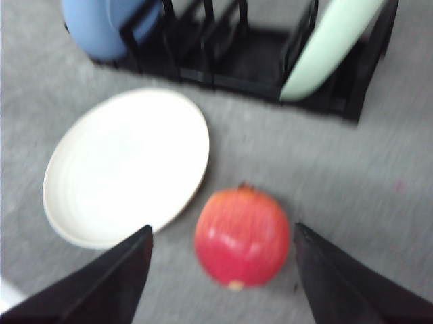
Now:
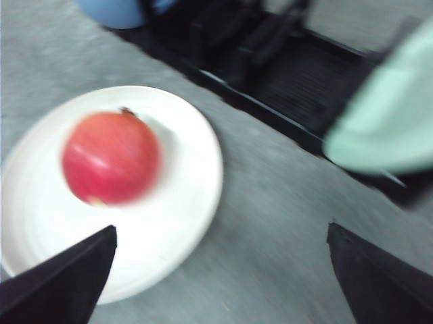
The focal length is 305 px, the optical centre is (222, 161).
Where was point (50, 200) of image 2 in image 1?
[84, 193]
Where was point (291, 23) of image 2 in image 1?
[237, 23]
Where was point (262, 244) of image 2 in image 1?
[252, 177]
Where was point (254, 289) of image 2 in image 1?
hidden
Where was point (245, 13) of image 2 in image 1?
[203, 24]
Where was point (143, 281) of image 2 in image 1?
[167, 218]
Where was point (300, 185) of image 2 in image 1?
[272, 129]
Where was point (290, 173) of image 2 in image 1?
[262, 123]
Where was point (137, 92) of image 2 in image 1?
[134, 98]
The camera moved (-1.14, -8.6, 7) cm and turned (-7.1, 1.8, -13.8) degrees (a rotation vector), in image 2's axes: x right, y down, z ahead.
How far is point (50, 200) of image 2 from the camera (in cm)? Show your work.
Same point in image 1: (84, 193)
Lens distortion: small
With the camera's turn undone = (84, 193) rotated by (7.1, -1.8, 13.8) degrees = (73, 120)
Shift in y = 120 - 200 = -80 px
Pixels from centre = 120 - 161 = -41 px
Depth = (focal length * move down - pixels from centre * move ahead) / shift = (305 * (-8.6) - (-41) * 7) / (-80) = (-2623 - (-287)) / (-80) = -2336 / (-80) = 29.2 cm
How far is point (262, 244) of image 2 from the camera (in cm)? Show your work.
Same point in image 1: (252, 177)
Lens distortion: small
With the camera's turn undone = (252, 177) rotated by (7.1, -1.8, 13.8) degrees = (242, 145)
Shift in y = 145 - 244 = -99 px
Pixels from centre = 145 - 161 = -16 px
Depth = (focal length * move down - pixels from centre * move ahead) / shift = (305 * (-8.6) - (-16) * 7) / (-99) = (-2623 - (-112)) / (-99) = -2511 / (-99) = 25.4 cm
